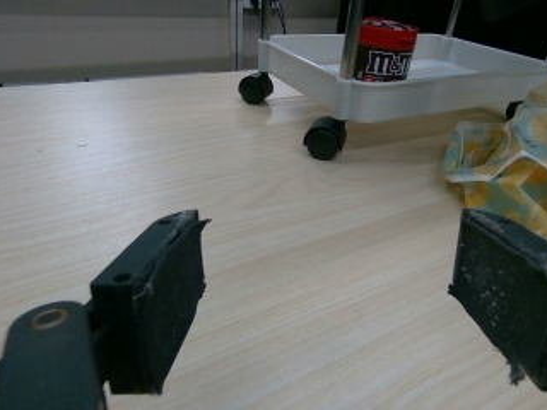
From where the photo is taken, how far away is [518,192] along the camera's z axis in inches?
9.69

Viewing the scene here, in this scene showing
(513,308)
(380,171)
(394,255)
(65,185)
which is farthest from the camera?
(380,171)

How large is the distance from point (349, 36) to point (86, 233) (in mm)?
244

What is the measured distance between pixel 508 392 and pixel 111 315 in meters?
0.180

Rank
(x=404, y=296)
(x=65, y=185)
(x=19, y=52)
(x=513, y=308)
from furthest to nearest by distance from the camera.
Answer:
(x=19, y=52)
(x=65, y=185)
(x=404, y=296)
(x=513, y=308)

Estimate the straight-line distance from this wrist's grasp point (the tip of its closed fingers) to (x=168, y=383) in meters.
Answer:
0.105

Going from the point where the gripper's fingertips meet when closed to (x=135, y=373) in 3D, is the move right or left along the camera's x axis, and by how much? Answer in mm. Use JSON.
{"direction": "left", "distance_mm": 44}

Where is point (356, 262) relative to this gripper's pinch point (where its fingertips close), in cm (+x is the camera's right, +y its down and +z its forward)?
(3.5, 2.9, 12.1)

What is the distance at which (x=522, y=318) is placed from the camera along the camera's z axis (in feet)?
0.242

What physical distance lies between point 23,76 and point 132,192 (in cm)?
103.6

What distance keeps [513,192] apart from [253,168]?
20.4 cm

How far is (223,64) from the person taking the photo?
1.260m

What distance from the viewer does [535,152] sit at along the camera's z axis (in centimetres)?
25.3

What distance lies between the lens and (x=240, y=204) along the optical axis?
28.0 centimetres

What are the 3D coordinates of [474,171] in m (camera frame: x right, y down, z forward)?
(0.161, -0.027, 0.284)

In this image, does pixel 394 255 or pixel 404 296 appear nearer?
pixel 404 296

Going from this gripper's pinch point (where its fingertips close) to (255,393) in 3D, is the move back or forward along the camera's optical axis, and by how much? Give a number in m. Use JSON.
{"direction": "forward", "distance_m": 0.046}

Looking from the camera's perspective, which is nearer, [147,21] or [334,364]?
[334,364]

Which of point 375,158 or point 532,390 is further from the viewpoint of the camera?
point 375,158

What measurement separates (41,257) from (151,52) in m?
1.089

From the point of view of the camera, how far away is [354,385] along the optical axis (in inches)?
6.43

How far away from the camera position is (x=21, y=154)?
32.2 centimetres

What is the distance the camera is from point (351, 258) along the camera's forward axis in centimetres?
23.5

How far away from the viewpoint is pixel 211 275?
21.6 centimetres

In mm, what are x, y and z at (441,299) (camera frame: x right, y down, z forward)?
(98, 55, 209)

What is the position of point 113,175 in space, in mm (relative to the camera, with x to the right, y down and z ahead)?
(-126, -24, 304)

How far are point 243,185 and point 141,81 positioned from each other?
297mm
